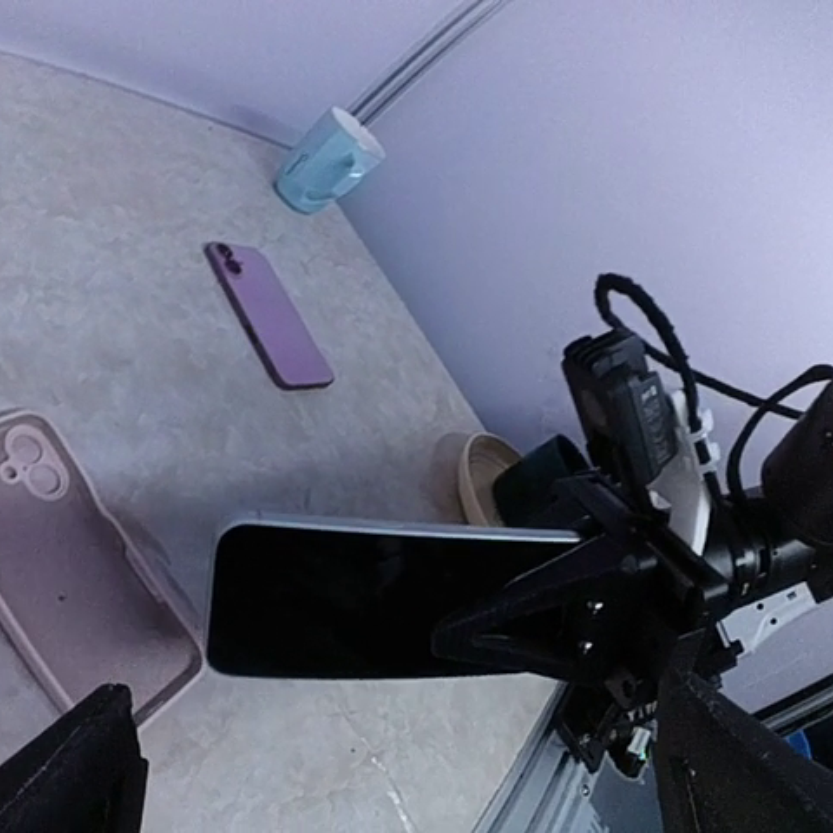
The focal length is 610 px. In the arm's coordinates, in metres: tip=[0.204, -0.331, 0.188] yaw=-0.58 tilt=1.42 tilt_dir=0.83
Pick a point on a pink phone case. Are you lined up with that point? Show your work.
Pink phone case: pixel (92, 615)
Where the gripper would land if lowered vertically: (50, 818)
Offset right in the picture ≈ -0.007 m, ignoring height (the point only appears right of the landing spot because of the viewpoint)
Offset up in the picture ≈ 0.095 m
Picture right, in the arm's axes = (cos(yaw), sin(yaw)) = (cos(-0.58), sin(-0.58)) = (0.836, -0.548)
Picture up, in the arm's axes = (-sin(yaw), cos(yaw)) = (0.548, 0.836)
Move = offset right × picture right + offset up × picture up = -0.007 × (0.836, -0.548) + 0.095 × (0.548, 0.836) = (0.046, 0.083) m
Goal = tip + move = (0.204, -0.331) + (0.046, 0.083) = (0.250, -0.248) m
Distance to move = √(0.046² + 0.083²) = 0.095 m
Lined up (within 0.02 m)? 0.095 ≥ 0.02, so no
